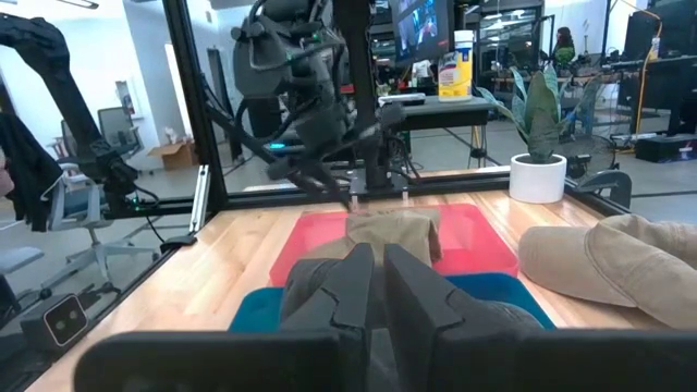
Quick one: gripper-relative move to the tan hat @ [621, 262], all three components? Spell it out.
Right by eleven inches, down by five inches, forward by nine inches
